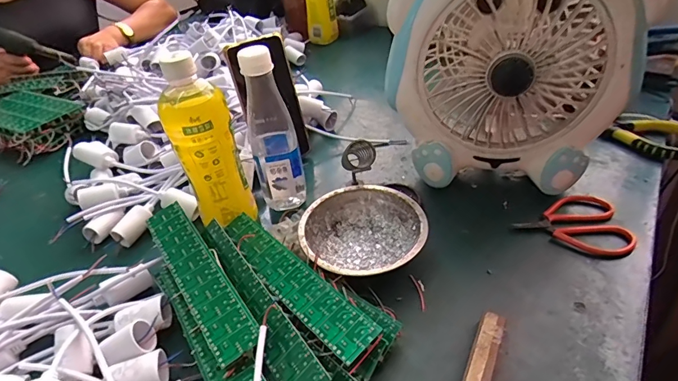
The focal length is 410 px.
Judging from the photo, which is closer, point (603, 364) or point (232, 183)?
point (603, 364)

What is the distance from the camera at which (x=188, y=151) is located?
406mm

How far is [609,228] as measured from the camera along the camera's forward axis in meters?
0.433

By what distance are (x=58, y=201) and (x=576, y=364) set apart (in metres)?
0.625

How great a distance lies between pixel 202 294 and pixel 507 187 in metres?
0.368

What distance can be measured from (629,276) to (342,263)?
0.273 meters

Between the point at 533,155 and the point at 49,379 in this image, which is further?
the point at 533,155

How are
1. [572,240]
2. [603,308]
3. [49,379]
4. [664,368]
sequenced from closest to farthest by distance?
[49,379] → [603,308] → [572,240] → [664,368]

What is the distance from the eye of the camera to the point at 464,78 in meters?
0.442

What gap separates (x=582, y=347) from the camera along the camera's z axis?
1.106 ft

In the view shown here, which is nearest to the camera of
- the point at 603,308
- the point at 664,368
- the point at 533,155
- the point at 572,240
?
the point at 603,308

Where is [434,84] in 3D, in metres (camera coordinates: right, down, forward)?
(0.115, -0.129, 0.497)

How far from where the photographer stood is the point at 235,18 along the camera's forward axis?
852 mm

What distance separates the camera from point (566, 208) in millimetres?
463

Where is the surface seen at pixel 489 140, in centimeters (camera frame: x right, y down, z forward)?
(18.0, -6.0, 49.2)

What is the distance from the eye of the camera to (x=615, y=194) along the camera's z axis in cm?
47.3

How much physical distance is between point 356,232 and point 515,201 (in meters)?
0.186

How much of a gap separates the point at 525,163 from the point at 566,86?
3.67 inches

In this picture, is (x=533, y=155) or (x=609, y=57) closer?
(x=609, y=57)

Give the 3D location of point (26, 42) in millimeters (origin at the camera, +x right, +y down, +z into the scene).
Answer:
(-691, -327, 911)

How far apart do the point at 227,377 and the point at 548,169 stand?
0.388 metres

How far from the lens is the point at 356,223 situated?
0.468m

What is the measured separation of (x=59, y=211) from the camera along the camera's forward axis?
0.542 metres
